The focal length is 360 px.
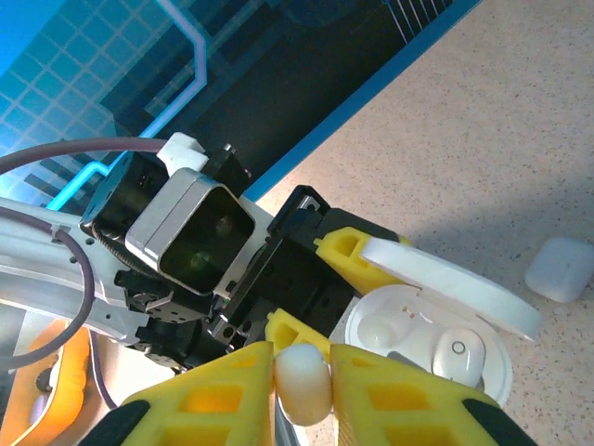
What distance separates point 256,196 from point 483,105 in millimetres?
422

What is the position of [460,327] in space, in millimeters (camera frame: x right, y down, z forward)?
(54, 34, 121)

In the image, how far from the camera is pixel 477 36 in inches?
22.62

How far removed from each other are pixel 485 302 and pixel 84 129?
0.665 metres

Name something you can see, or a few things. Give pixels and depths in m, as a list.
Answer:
- case (432, 346): 0.123 m

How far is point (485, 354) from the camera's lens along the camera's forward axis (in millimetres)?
116

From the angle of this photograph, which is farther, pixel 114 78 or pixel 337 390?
pixel 114 78

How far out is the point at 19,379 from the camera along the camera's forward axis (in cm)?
75.8

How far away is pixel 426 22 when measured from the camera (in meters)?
0.686

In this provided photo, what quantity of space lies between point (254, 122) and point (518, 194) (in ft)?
1.524

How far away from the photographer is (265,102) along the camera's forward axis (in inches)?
26.49

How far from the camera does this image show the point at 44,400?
747 mm

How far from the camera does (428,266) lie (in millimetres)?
111

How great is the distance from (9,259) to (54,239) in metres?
0.040

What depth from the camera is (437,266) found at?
109 mm

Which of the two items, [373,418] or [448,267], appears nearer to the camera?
[373,418]

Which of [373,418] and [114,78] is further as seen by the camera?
[114,78]

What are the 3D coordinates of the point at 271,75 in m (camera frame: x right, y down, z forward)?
(-0.048, -0.270, 0.648)
